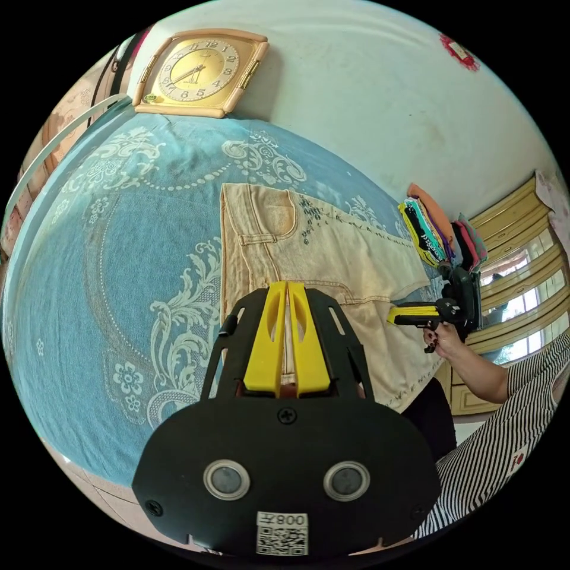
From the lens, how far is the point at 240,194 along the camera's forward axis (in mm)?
316

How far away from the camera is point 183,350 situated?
21.8 cm

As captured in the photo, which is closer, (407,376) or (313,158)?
(407,376)

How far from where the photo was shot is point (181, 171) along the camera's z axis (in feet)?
1.00

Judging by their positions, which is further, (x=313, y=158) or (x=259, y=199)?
(x=313, y=158)

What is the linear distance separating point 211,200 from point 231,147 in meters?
0.28

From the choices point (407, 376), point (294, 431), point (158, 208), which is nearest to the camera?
point (294, 431)

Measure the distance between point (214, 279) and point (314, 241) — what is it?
0.889 ft

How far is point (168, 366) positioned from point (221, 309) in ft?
0.41

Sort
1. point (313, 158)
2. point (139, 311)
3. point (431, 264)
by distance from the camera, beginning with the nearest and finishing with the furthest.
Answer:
point (139, 311), point (313, 158), point (431, 264)

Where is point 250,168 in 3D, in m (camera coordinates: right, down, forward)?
(-0.112, -0.366, 0.414)

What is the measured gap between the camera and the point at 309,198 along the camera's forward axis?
44.5 centimetres

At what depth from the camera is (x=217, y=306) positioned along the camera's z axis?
0.878 feet

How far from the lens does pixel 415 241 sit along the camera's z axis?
0.98 meters

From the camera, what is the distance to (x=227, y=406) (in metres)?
0.05

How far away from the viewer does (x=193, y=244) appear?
27.7 cm

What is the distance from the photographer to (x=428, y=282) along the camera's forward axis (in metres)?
0.88

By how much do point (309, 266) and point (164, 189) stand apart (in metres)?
0.38

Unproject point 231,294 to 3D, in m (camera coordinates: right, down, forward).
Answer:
(-0.096, 0.006, 0.278)

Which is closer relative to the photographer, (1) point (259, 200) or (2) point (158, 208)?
(2) point (158, 208)

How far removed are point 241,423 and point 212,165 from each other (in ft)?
1.75

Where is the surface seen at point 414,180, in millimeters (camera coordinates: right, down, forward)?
(1025, -890, 927)

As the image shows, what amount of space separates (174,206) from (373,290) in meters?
0.53
